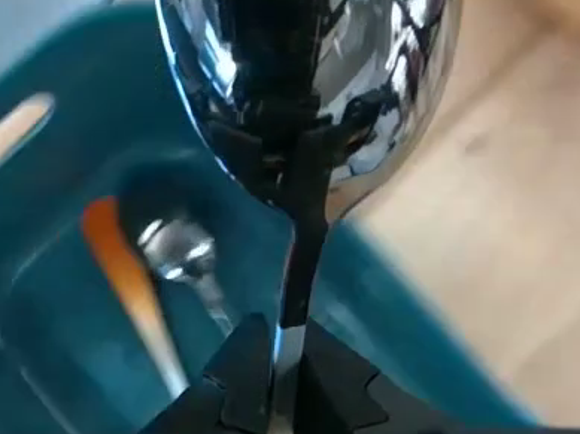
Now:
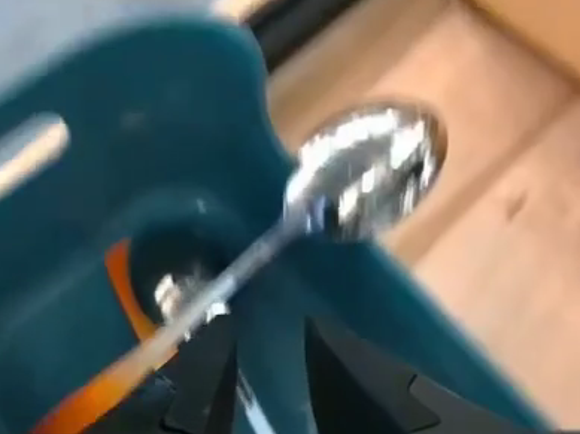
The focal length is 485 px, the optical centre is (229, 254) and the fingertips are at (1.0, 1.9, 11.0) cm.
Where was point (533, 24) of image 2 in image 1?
out of view
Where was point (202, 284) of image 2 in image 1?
[183, 229]
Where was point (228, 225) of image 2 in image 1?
[205, 171]
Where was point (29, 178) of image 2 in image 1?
[19, 148]
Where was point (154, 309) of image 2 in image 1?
[141, 249]
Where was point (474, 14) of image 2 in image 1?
out of view
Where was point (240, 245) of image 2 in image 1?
[218, 192]
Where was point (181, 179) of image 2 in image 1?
[157, 133]
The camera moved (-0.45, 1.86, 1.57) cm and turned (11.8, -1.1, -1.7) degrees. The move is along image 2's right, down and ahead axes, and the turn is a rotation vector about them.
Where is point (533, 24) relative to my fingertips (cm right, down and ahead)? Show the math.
Match in image 1: out of view, so can't triangulate
Estimated depth ≈ 19.7 cm
Right of the camera ≈ 12.5 cm
Down from the camera ≈ -9.5 cm
Offset = (right, down, depth) − fingertips = (12.5, -9.5, 19.7) − (1.0, 1.9, 11.0) = (11.5, -11.4, 8.7) cm
Would closing now pinch that exact spot? no
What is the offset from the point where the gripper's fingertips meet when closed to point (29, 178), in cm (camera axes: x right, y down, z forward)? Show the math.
Match in image 1: (19, 148)
Lens distortion: small
Corrected for the turn = (19, 148) rotated by (-11.8, 1.1, 1.7) degrees = (37, 244)
Shift in y = 244 − 178 = 66 px
Pixels from centre = 244 − 254 = -10 px
Depth = (focal length × move down − pixels from centre × move ahead) / shift = (485 × 1.86 − (-10) × 1.57) / 66 = (902.1 − (-15.7)) / 66 = 917.8 / 66 = 13.9 cm
Right of the camera = (x − centre x) × depth / focal length = (29 − 229) × 13.9 / 485 = -5.7 cm
Down from the camera = (y − centre y) × depth / focal length = (178 − 254) × 13.9 / 485 = -2.2 cm
Offset = (right, down, depth) − fingertips = (-5.7, -2.2, 13.9) − (1.0, 1.9, 11.0) = (-6.7, -4.1, 2.9) cm
Would closing now pinch that exact spot? no
